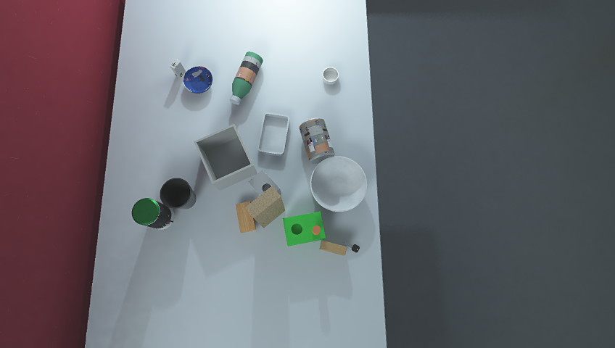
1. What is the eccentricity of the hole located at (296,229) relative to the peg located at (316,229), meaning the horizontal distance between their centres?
4.9 centimeters.
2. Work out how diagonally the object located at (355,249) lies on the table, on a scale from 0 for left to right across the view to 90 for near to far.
29 degrees.
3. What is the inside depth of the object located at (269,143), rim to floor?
1.6 centimeters.
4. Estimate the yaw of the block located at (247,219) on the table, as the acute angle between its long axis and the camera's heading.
15 degrees.
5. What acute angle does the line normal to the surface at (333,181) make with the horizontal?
90 degrees.
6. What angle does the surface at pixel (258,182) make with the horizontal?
1 degree.
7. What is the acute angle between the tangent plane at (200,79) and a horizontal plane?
0 degrees.
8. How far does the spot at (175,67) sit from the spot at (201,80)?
8.1 centimeters.
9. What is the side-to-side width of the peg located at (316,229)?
2.0 centimeters.
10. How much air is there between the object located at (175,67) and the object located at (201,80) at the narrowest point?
1.6 centimeters.
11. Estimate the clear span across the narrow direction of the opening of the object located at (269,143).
6.7 centimeters.
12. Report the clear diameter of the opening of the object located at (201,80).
8.2 centimeters.
